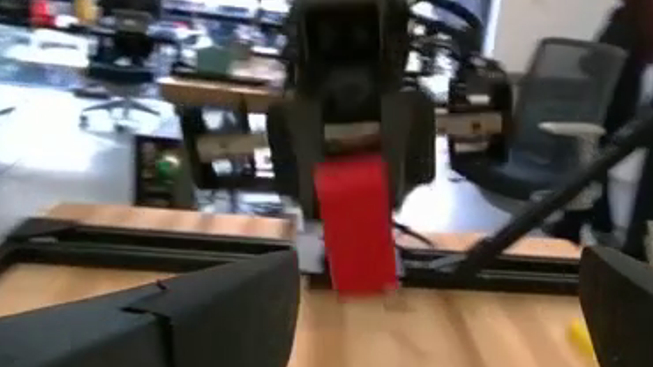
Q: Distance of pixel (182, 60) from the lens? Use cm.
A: 214.1 cm.
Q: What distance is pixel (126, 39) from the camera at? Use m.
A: 3.820 m.
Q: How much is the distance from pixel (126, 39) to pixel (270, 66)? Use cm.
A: 195.6 cm.
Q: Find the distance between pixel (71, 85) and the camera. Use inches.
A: 172.4 in.
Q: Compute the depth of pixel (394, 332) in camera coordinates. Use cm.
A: 58.5 cm.
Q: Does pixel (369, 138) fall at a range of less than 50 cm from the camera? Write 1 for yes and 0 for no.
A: 1
